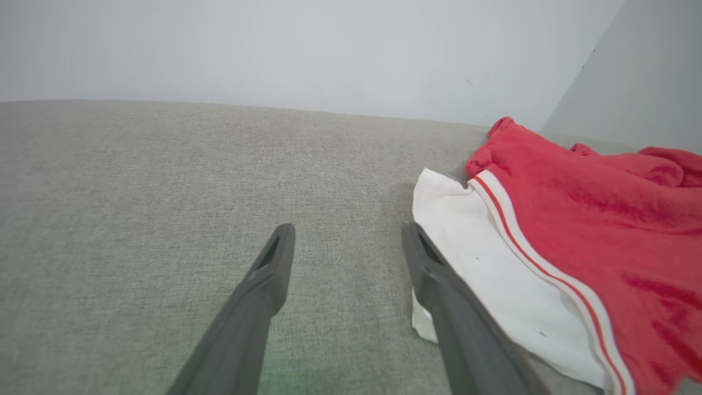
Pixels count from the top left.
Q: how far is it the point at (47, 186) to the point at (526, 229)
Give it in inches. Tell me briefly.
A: Best guess: 13.1 in.
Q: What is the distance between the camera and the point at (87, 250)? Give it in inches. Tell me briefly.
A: Looks like 5.8 in.
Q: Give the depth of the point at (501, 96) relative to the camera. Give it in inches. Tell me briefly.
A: It's about 21.5 in away.
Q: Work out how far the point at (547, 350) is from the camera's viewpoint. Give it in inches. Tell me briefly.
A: Roughly 5.2 in from the viewpoint.
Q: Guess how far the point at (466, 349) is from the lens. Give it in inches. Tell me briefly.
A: The depth is 2.4 in.
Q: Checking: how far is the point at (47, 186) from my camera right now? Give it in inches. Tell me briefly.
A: The camera is 7.0 in from the point at (47, 186).
